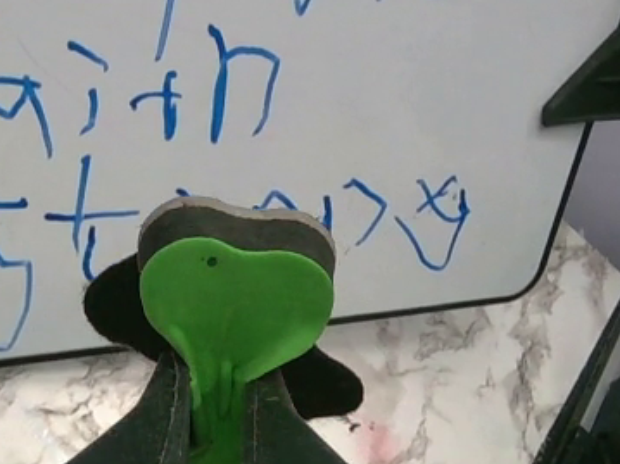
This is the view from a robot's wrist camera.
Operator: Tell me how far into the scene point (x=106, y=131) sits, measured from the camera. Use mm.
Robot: approximately 313 millimeters
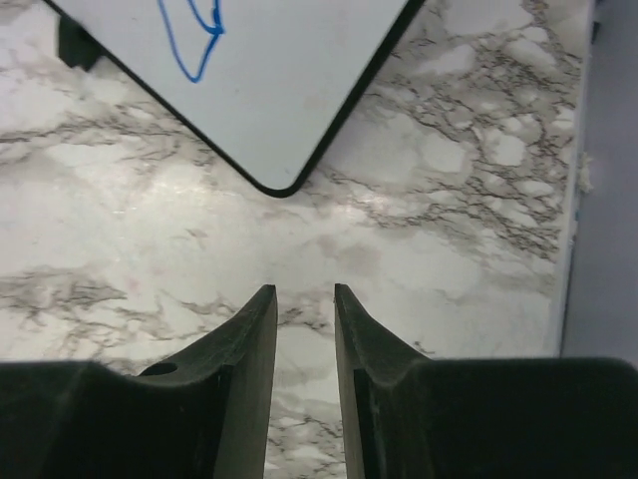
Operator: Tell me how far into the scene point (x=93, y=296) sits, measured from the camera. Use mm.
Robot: approximately 272 millimeters
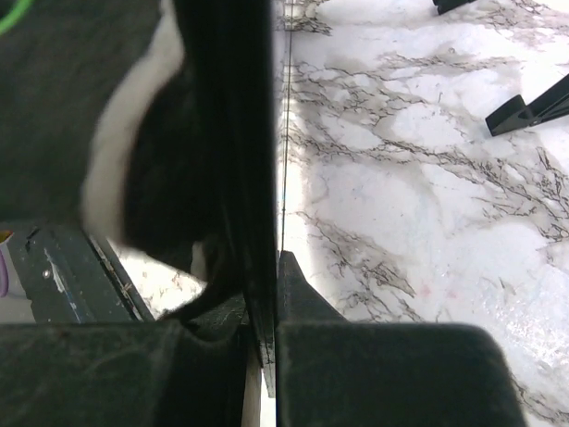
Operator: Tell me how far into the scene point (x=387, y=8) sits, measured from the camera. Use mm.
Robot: approximately 395 millimeters
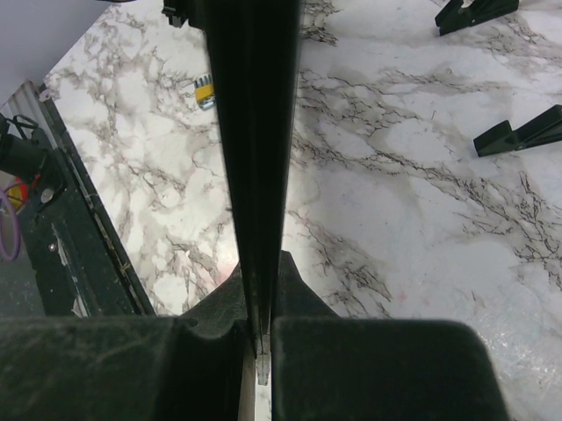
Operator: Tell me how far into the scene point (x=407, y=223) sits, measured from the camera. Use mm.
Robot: approximately 314 millimeters
